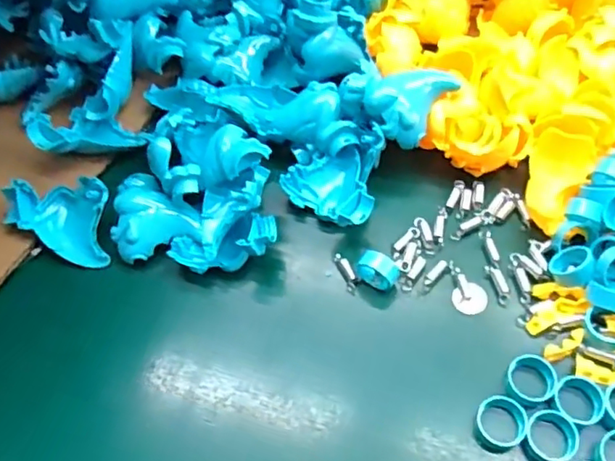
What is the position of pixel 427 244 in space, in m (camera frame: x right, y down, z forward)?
(0.077, 0.009, 0.364)

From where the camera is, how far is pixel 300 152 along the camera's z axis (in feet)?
1.322

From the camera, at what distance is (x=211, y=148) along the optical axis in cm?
37.0

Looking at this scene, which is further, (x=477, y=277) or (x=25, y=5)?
(x=25, y=5)

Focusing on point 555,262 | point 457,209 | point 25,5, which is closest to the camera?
point 555,262

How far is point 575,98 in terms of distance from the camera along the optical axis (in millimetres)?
382

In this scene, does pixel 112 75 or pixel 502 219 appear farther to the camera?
pixel 112 75

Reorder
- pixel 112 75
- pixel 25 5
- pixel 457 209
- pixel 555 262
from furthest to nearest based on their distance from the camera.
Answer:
pixel 25 5
pixel 112 75
pixel 457 209
pixel 555 262

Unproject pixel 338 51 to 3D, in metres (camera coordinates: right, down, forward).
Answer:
(0.023, -0.132, 0.421)

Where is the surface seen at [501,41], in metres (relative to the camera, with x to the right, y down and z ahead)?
(0.139, -0.136, 0.405)

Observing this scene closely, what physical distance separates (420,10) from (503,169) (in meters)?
0.153

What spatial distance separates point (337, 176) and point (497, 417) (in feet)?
0.596

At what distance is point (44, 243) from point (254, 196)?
149mm

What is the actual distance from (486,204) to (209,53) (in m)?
0.233

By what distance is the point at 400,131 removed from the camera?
0.366 metres

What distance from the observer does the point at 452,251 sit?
363 millimetres

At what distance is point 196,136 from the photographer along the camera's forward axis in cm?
40.5

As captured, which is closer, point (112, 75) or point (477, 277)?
point (477, 277)

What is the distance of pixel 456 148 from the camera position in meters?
0.368

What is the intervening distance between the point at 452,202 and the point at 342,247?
0.080 m

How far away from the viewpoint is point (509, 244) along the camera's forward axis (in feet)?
1.183

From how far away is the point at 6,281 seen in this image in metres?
0.378
